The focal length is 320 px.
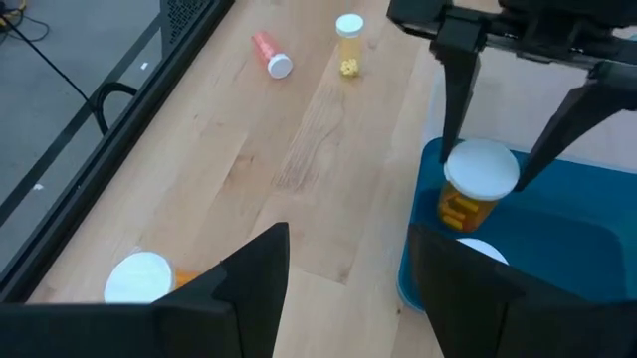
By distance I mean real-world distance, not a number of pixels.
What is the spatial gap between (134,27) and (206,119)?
72.35 inches

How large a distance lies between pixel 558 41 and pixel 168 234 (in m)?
0.318

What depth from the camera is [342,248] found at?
0.275 metres

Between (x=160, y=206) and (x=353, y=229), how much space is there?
0.602 feet

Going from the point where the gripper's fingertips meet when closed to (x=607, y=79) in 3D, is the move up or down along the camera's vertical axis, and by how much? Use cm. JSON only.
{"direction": "up", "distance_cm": 7.0}

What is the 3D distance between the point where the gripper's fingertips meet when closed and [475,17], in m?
0.156

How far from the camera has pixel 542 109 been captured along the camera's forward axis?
0.319 m

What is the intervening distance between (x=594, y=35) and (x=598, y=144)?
0.184 metres

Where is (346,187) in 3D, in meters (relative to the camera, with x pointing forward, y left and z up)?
(0.300, -0.024, -0.005)

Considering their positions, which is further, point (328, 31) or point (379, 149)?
point (328, 31)

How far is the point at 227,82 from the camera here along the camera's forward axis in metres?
0.368

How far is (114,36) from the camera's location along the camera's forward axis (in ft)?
5.668

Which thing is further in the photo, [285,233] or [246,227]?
[246,227]

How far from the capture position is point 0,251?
1.229 m

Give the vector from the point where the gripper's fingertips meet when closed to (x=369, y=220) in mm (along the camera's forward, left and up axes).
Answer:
(175, -33, -15)

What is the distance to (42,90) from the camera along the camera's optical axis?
1.590 metres

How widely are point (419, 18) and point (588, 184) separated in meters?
0.176

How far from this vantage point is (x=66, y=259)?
289mm

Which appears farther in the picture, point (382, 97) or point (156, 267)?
point (382, 97)

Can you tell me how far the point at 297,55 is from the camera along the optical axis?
0.379 meters

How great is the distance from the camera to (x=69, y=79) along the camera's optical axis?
1.510m

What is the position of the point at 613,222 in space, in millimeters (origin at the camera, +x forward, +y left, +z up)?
(259, -237, -33)

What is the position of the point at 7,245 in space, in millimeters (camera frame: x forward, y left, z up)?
(1238, 1216, -246)

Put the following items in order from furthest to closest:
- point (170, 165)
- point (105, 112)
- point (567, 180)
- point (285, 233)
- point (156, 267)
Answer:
1. point (105, 112)
2. point (170, 165)
3. point (567, 180)
4. point (156, 267)
5. point (285, 233)

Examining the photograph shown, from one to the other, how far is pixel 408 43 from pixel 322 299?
0.980 feet

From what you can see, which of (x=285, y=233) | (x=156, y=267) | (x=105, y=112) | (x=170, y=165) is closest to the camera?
(x=285, y=233)

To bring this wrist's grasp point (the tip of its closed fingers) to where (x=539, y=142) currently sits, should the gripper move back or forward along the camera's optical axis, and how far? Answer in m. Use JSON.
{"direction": "forward", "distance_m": 0.083}
